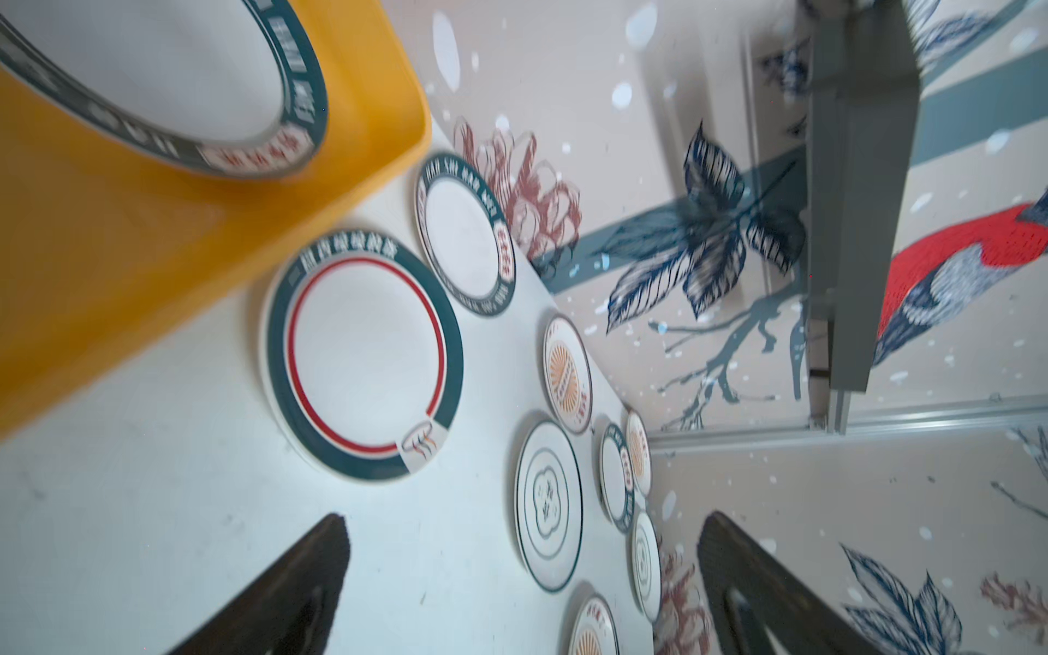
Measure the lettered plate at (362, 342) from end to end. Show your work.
Real size: about 17.0 cm
Opposite edges: (361, 230), (361, 478)
Apparent size = 478 - 230 = 248 px
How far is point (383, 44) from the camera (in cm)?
27.5
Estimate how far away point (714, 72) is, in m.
0.389
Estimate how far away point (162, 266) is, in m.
0.185
